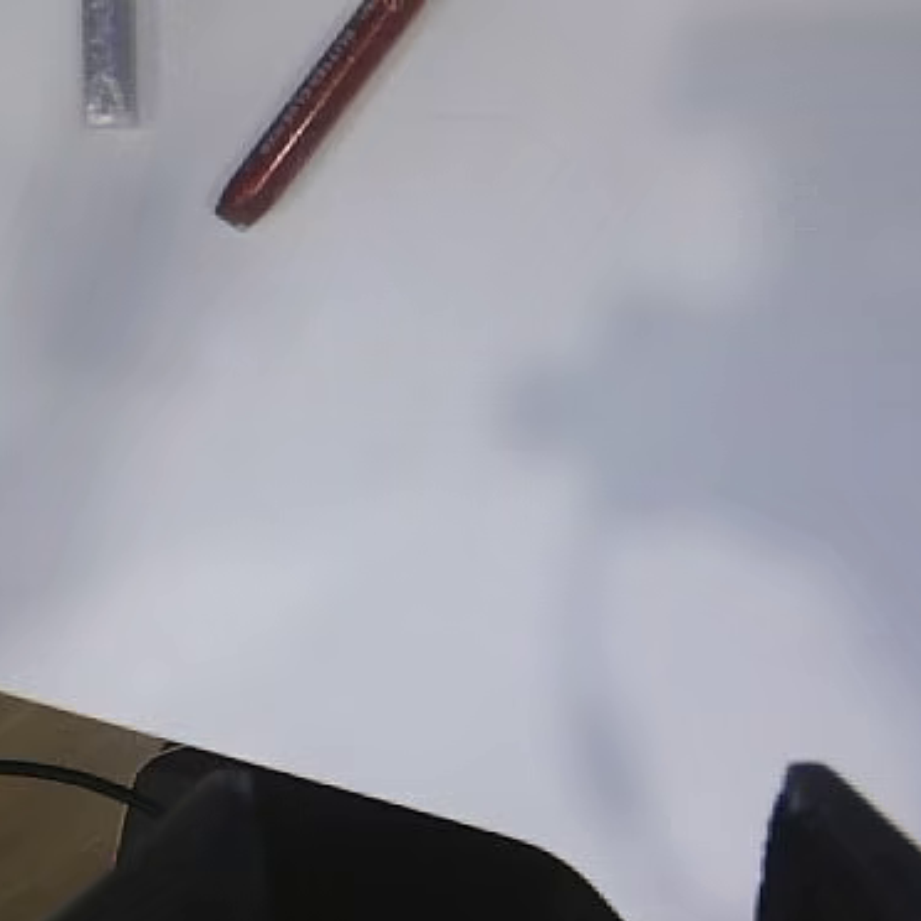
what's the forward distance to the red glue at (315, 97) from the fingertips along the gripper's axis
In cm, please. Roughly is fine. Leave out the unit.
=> 30
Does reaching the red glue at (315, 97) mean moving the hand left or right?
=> left
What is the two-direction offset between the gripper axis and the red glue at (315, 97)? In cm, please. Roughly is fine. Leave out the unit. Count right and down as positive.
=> (-5, -4)
